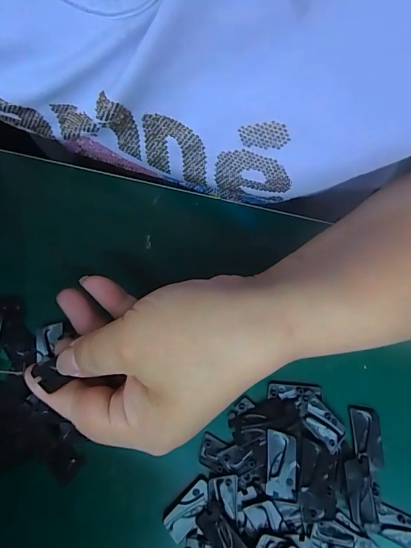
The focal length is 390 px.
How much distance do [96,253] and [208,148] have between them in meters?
0.116

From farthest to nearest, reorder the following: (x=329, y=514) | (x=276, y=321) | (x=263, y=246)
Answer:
1. (x=263, y=246)
2. (x=329, y=514)
3. (x=276, y=321)

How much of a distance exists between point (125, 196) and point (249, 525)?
0.221 metres

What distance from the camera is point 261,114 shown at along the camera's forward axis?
0.172 m

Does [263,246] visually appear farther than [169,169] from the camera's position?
Yes

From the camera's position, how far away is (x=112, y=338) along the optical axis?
6.88 inches

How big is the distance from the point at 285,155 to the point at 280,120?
0.060 ft

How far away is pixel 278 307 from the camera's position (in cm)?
16.9

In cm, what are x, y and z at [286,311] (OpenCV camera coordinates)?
(3.5, 1.6, 16.8)

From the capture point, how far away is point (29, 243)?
256mm

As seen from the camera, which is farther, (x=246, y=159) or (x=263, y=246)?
(x=263, y=246)

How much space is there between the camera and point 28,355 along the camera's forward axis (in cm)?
24.2

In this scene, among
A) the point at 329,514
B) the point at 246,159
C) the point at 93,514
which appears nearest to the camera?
the point at 246,159

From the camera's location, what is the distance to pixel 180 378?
0.525 feet

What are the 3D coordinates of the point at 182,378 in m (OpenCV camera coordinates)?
(-0.009, 0.043, 0.160)

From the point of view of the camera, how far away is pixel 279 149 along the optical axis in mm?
182

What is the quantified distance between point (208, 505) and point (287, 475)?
49 millimetres

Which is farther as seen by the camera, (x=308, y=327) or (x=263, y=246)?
(x=263, y=246)

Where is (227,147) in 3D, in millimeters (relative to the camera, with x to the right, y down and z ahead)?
(11, -63, 196)

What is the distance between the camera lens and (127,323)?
17.1 centimetres

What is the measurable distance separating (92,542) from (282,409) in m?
0.445

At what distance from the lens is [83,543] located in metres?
0.515

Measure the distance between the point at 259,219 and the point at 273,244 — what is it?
20 millimetres
